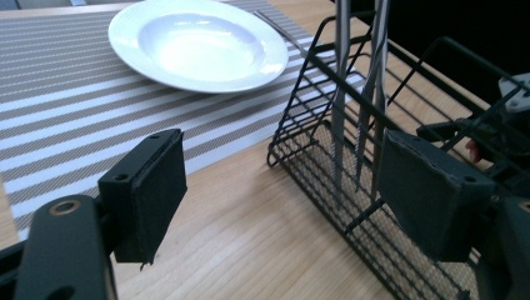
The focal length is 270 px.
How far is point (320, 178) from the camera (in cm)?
27.2
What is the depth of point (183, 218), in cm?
21.6
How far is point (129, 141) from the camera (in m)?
0.25
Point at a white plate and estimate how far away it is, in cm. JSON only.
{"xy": [201, 46], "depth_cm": 36.3}
